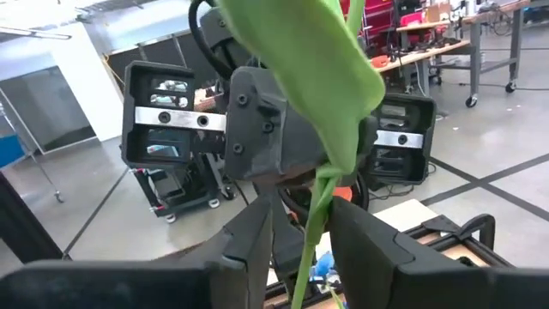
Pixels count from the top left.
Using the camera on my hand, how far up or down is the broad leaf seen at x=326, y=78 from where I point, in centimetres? 5.0 up
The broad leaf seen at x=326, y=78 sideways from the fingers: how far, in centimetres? 0.2 right
